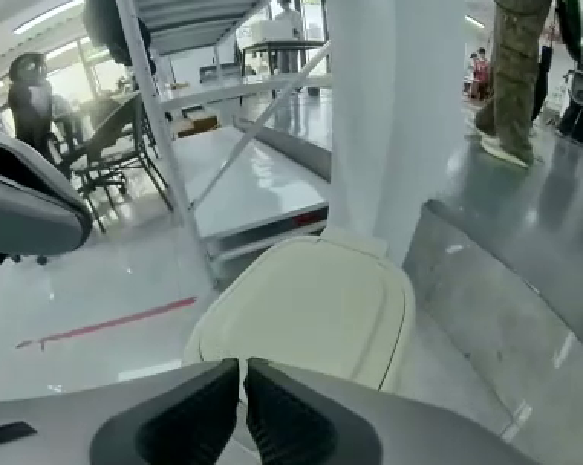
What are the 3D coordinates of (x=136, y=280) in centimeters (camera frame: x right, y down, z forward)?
(-65.1, 20.7, 82.5)

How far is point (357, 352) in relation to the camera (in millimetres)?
215

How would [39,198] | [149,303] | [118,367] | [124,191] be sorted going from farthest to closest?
[124,191] > [149,303] > [118,367] > [39,198]

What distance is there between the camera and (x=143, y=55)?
372 millimetres

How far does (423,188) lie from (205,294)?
30.57 inches

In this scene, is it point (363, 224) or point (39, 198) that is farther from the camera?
point (363, 224)

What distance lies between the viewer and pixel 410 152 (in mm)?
509

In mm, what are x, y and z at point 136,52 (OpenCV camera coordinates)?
(-317, -406, 359)

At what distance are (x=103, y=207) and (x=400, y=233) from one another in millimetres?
1877

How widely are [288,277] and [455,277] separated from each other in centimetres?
53.9

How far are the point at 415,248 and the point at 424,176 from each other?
22.8cm

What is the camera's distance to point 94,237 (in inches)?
42.30

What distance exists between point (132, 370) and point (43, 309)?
649 mm

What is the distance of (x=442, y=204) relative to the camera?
640mm

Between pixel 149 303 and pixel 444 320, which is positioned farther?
pixel 149 303

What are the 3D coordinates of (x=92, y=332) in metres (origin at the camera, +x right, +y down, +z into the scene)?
(-0.717, 0.375, 0.606)

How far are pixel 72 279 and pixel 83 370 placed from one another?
0.563 metres

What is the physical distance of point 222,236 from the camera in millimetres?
760

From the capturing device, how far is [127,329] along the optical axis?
64.0cm

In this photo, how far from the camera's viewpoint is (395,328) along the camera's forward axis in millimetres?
235

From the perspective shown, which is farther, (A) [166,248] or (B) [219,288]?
(A) [166,248]

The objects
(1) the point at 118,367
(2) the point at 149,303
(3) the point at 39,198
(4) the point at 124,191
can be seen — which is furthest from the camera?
(4) the point at 124,191

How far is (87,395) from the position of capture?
51mm
